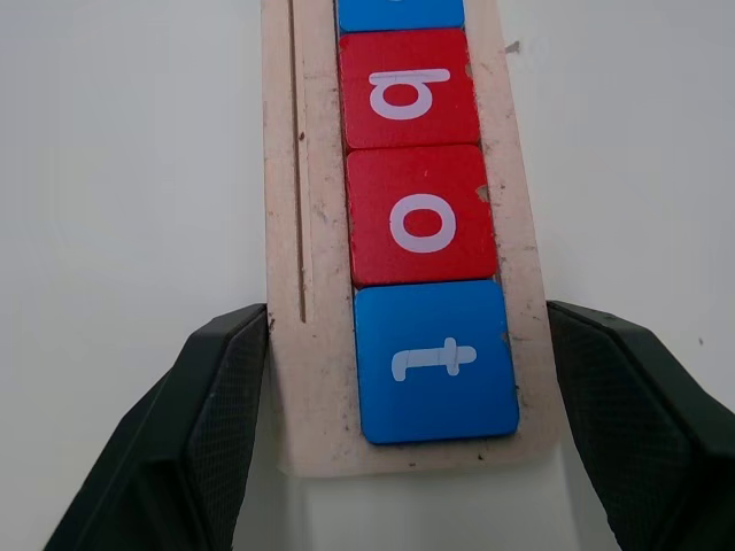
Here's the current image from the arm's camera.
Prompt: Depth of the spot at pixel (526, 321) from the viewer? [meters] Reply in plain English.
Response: Along the camera's viewing axis, the spot at pixel (526, 321) is 0.095 m out.

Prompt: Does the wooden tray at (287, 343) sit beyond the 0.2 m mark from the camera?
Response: no

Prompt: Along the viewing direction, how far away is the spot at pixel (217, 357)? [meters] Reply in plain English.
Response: From the lens, the spot at pixel (217, 357) is about 0.071 m away.

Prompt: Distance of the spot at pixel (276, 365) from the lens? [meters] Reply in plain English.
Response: The range from the camera to the spot at pixel (276, 365) is 0.090 m.

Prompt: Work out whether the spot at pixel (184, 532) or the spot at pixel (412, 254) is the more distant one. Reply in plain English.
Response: For the spot at pixel (184, 532) versus the spot at pixel (412, 254), the deeper object is the spot at pixel (412, 254).

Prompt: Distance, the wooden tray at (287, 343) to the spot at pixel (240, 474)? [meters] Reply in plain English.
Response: The straight-line distance between the wooden tray at (287, 343) and the spot at pixel (240, 474) is 0.025 m.

